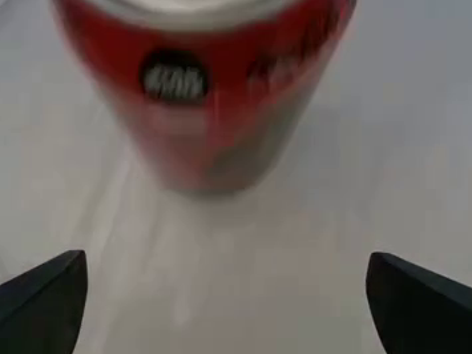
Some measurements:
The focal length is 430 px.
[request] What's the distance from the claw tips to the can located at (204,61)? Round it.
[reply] ~2 in.
